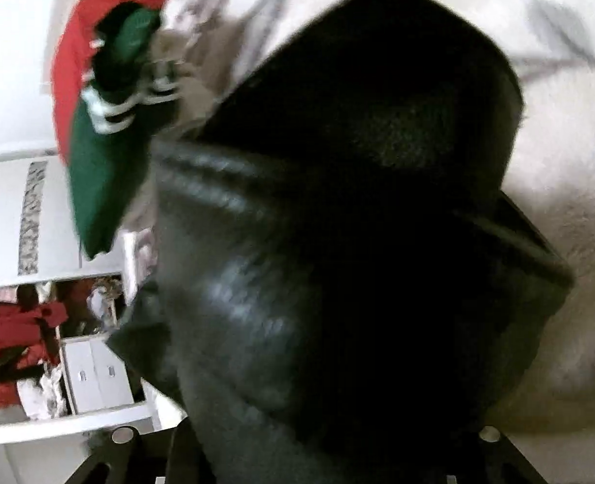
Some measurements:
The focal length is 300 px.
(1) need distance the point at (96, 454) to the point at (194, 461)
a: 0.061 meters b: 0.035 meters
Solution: b
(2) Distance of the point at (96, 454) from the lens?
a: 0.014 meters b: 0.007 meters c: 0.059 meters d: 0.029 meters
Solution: c
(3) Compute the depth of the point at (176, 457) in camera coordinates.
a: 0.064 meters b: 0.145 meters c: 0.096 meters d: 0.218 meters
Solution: a
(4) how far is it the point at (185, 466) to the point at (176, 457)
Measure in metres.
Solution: 0.005 meters
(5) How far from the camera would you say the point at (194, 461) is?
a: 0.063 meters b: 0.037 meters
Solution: a
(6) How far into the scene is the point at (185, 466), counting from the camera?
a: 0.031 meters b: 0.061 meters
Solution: b
